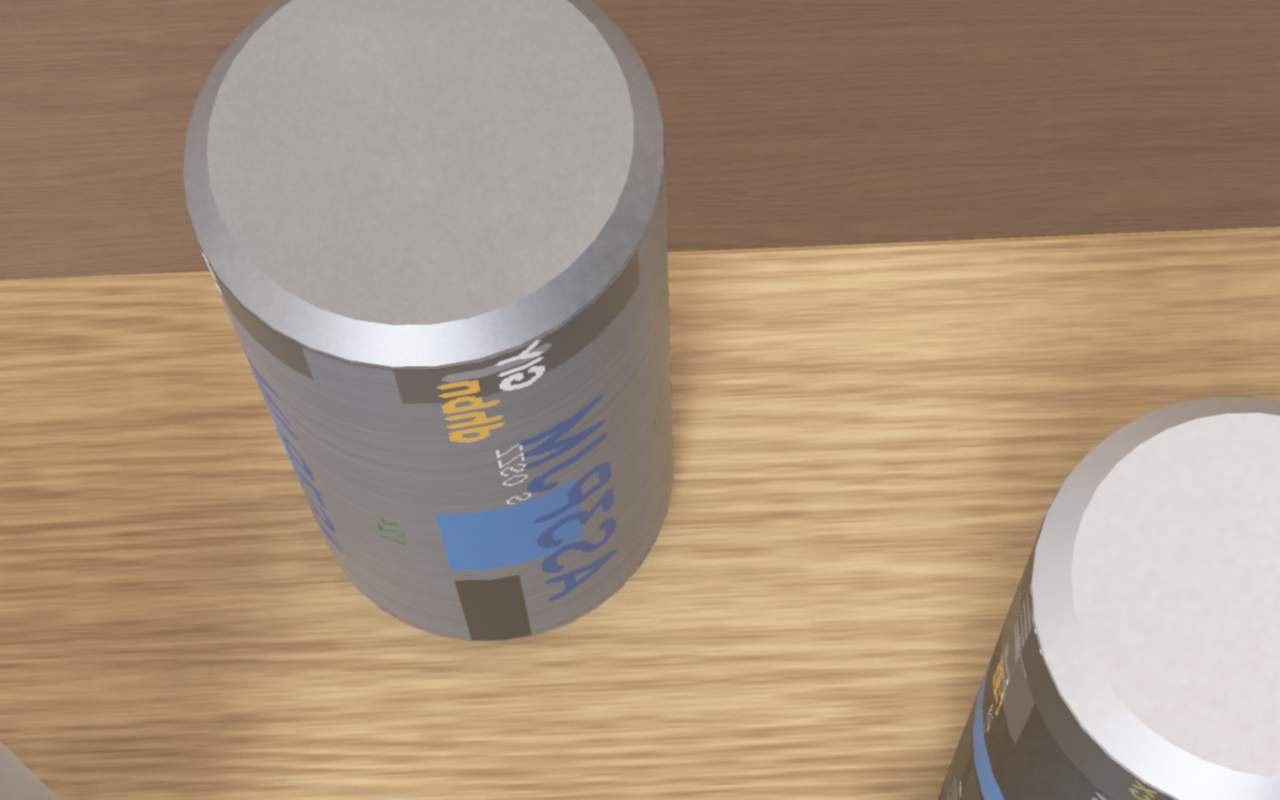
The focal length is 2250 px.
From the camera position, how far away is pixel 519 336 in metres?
0.295

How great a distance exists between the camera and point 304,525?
41.3cm

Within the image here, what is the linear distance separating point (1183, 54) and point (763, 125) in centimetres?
23.0

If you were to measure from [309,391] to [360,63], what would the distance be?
46 mm

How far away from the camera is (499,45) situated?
0.310 meters

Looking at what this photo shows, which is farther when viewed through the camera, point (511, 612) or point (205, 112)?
point (511, 612)

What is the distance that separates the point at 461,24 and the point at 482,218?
0.031 m

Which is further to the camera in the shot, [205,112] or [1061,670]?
[205,112]

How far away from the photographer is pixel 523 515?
34.7 centimetres

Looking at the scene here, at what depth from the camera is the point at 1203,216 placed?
1.165 meters

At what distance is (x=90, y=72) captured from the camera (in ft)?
3.998

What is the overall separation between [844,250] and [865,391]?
0.030 metres

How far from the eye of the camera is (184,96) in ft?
3.972

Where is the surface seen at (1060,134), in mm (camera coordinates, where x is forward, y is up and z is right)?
(1188, 140, 222)

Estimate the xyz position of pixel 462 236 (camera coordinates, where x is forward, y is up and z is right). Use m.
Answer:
(0.298, 0.022, -0.023)

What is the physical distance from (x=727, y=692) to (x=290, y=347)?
13.0 centimetres

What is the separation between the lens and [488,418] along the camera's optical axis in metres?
0.312

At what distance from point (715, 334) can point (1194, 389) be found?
90 millimetres

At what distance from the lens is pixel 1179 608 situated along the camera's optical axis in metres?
0.261

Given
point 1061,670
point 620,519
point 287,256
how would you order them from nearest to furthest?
1. point 1061,670
2. point 287,256
3. point 620,519

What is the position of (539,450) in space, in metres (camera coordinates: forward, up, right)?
(0.328, -0.007, -0.015)

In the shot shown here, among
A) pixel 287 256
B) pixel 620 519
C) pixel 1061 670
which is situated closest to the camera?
pixel 1061 670

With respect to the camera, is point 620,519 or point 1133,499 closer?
point 1133,499
